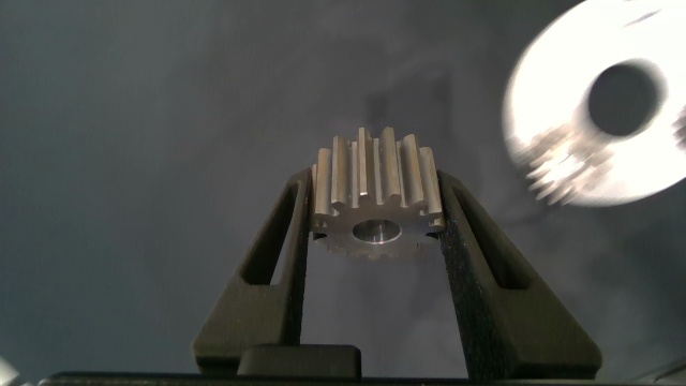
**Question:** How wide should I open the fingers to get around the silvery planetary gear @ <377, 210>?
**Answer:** 3.9 cm

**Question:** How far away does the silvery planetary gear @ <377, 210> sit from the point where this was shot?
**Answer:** The depth is 10.6 cm.

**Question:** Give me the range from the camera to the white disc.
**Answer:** 23.9 cm.

